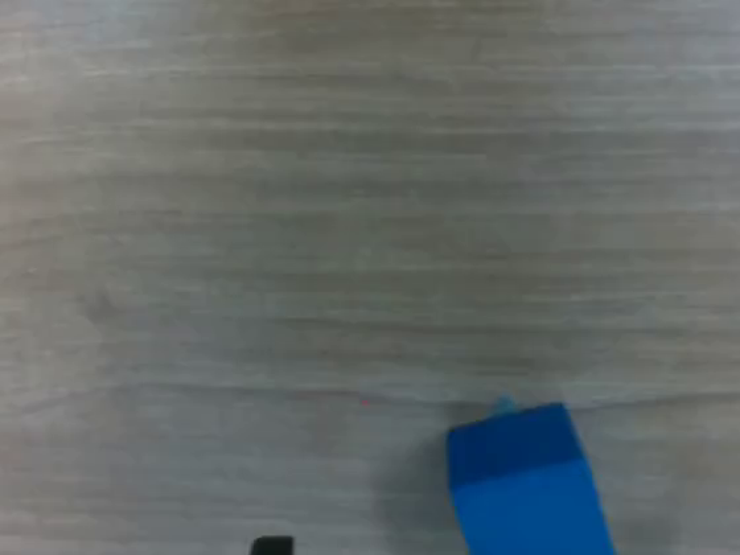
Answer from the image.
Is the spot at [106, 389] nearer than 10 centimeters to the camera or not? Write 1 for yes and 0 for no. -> 0
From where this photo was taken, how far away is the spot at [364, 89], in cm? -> 15.5 centimeters
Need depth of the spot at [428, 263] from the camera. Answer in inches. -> 6.4 inches
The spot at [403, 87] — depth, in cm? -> 15.5 centimeters
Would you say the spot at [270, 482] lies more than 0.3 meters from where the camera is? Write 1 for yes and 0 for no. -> 0
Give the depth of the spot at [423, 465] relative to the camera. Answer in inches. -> 6.8 inches
